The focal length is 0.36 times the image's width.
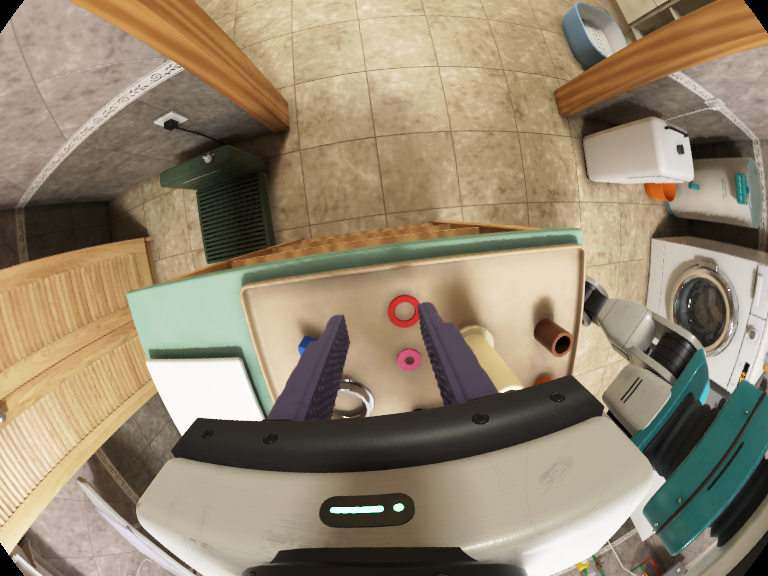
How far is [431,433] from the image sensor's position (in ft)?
0.208

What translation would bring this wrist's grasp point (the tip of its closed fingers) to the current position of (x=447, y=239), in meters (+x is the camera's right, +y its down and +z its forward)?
(0.060, -0.072, 0.047)

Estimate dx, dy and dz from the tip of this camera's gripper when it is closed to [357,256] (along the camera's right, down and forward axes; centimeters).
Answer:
(-2.4, -5.6, 4.8)

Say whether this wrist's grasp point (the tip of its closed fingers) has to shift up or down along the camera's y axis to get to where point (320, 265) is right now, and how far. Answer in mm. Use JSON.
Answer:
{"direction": "up", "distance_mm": 48}

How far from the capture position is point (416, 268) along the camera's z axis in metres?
0.253

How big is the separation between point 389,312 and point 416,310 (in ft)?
0.083

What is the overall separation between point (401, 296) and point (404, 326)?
1.18 inches

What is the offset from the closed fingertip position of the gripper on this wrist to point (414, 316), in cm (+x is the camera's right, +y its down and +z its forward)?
(2.9, 0.0, 5.4)

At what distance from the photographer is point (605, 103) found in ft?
2.305

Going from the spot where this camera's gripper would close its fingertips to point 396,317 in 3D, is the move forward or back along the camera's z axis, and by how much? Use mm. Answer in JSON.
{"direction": "forward", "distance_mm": 55}

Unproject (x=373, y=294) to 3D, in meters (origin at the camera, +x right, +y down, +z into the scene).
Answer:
(-0.010, 0.006, 0.259)

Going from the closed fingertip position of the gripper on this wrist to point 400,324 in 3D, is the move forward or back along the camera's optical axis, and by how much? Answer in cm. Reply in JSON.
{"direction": "forward", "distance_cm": 5.6}

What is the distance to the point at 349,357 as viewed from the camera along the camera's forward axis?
10.83 inches

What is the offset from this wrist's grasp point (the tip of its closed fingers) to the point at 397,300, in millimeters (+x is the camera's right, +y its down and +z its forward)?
(13, -15, 50)

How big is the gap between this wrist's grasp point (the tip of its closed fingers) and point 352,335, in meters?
0.072

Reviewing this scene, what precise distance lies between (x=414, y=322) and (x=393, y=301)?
0.029 metres

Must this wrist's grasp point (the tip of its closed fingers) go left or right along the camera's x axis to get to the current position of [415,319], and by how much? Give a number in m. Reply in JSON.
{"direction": "right", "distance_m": 0.031}

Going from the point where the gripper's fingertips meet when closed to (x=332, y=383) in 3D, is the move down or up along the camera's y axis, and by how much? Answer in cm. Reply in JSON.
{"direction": "down", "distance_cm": 2.3}

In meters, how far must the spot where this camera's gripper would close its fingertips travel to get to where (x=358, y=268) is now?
0.063

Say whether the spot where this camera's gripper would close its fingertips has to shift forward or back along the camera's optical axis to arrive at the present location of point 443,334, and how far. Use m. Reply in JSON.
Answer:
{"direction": "back", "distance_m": 0.064}
